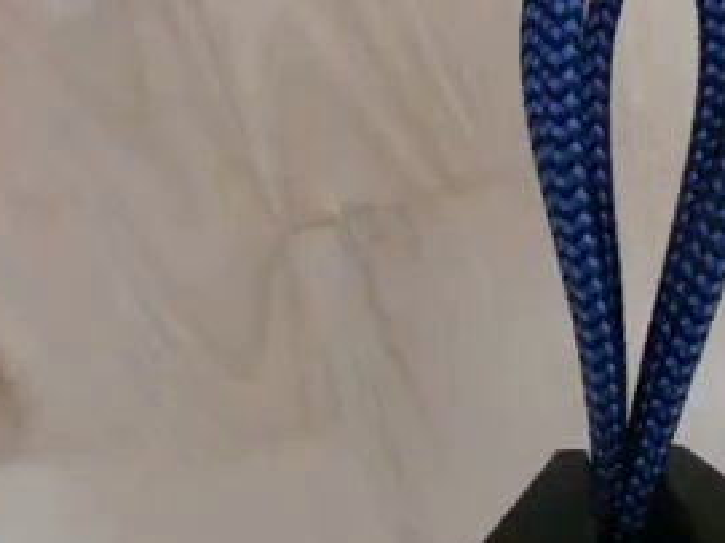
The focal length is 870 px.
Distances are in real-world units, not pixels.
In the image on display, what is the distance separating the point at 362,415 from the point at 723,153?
11.9 centimetres

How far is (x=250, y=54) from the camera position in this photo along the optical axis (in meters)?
0.169

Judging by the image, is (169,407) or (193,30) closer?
(193,30)

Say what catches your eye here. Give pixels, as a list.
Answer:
- bluish-purple USB-C cable (667, 119)

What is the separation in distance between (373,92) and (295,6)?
20mm

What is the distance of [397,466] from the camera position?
192 mm

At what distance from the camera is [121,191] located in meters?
0.180

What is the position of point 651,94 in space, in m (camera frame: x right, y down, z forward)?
(0.056, -0.034, 0.162)

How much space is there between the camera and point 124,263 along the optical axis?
0.184 metres

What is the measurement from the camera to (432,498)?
194 millimetres

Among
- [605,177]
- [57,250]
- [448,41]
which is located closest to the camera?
[605,177]

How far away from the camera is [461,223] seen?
174 mm

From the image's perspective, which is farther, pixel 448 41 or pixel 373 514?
pixel 373 514

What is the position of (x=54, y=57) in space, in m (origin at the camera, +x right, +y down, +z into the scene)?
(-0.055, -0.039, 0.173)

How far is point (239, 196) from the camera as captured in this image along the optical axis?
177 mm

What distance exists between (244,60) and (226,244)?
36 mm

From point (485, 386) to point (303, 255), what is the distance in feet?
0.156

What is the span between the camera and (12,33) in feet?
0.566
